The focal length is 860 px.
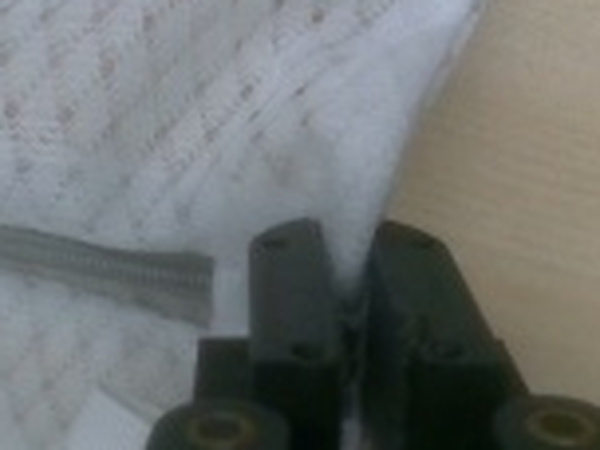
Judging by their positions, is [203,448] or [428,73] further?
[428,73]

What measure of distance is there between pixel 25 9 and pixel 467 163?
8.0 cm

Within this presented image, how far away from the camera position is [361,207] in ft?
0.385

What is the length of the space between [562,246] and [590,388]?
26mm

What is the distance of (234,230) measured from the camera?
127 mm

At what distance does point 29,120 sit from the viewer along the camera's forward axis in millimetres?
124

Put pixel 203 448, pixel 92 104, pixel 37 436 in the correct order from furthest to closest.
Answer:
pixel 37 436
pixel 92 104
pixel 203 448

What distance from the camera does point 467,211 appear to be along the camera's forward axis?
0.155 m

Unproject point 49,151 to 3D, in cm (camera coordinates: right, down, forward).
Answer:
(-3.6, -1.1, 12.3)

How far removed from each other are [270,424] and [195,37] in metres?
0.075

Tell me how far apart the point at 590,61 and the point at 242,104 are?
65 millimetres

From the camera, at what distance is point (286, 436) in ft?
0.230

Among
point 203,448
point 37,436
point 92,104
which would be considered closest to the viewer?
point 203,448

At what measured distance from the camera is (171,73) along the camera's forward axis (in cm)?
12.9

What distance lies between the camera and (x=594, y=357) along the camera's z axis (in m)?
0.156

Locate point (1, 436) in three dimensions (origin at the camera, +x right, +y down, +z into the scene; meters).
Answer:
(-0.053, 0.038, 0.150)

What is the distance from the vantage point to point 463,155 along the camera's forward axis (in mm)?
154

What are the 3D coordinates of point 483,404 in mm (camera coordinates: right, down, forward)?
(16, 16, 77)

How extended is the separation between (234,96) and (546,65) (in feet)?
0.194

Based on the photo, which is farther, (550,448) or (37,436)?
(37,436)

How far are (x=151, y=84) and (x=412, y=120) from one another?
0.039m

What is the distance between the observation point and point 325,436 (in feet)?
0.258
